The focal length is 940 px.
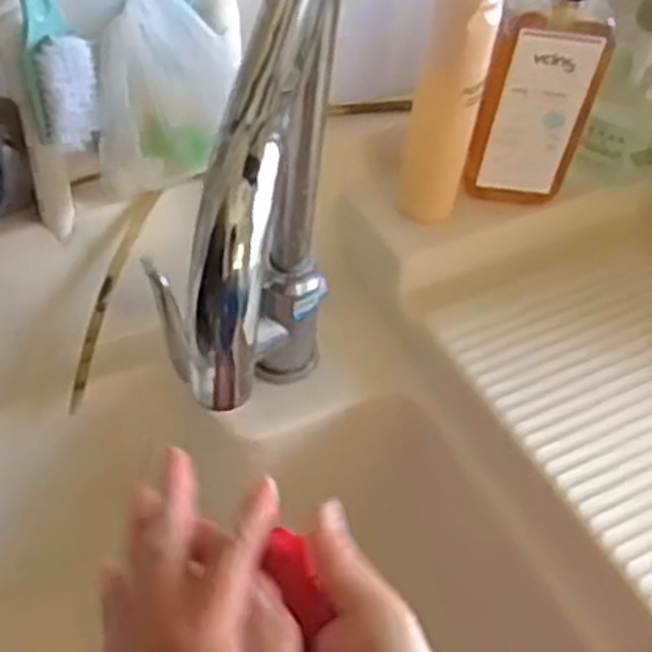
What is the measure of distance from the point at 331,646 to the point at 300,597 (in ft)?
0.077

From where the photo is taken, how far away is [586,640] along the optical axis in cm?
53.8

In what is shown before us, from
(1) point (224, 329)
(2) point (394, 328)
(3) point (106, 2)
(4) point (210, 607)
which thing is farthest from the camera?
(2) point (394, 328)

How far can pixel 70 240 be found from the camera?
1.928 feet

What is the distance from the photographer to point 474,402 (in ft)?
1.961

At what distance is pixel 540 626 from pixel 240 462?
0.702 feet

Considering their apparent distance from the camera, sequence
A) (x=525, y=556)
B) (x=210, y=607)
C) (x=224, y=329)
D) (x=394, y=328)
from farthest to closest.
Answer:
(x=394, y=328) > (x=525, y=556) > (x=210, y=607) > (x=224, y=329)

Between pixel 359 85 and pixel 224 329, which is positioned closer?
pixel 224 329

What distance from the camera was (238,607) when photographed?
1.122 ft

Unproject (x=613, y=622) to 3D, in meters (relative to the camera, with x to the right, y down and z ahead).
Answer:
(0.162, 0.167, 0.523)

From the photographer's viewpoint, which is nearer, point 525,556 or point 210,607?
point 210,607

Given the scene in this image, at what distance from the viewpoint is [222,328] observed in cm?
29.7

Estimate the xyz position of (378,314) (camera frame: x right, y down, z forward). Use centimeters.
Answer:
(3.8, -0.8, 67.7)

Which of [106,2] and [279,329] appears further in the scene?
[279,329]

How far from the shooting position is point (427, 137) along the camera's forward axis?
23.86 inches

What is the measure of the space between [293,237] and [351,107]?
181mm

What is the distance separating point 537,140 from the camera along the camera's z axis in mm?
633

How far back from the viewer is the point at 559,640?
55.0cm

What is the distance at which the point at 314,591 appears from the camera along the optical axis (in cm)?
35.9

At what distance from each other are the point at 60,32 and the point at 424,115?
23.0cm

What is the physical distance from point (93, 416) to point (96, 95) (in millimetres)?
211

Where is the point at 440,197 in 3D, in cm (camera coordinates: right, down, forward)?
(7.7, -8.6, 63.6)

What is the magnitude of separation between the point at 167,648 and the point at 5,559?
31.6cm
